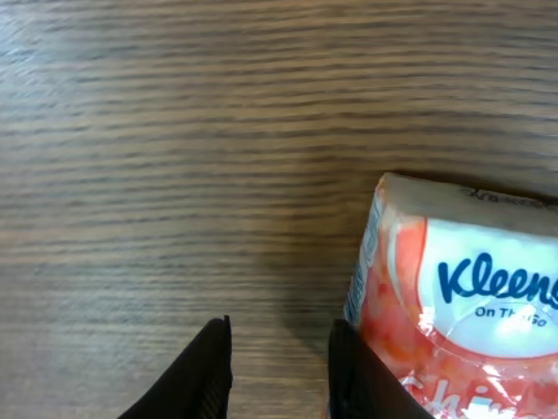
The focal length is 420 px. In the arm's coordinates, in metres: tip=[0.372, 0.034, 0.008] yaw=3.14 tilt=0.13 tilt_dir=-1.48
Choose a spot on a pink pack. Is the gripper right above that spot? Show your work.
Pink pack: pixel (506, 291)
Going straight down, the gripper lands at: (280, 293)
Error right in the picture ≈ 0.042 m
Error up in the picture ≈ 0.020 m
Picture right, in the arm's axes = (cos(yaw), sin(yaw)) = (cos(3.14), sin(3.14)) = (-1.000, 0.002)
Picture up, in the arm's axes = (-sin(yaw), cos(yaw)) = (-0.002, -1.000)
Move = error right × picture right + error up × picture up = 0.042 × (-1.000, 0.002) + 0.020 × (-0.002, -1.000) = (-0.042, -0.020) m
New position = tip + move = (0.372, 0.034) + (-0.042, -0.020) = (0.330, 0.014) m
Length of the move = √((-0.042)² + (-0.020)²) = 0.047 m
Lined up (within 0.02 m)? 0.047 ≥ 0.02, so no
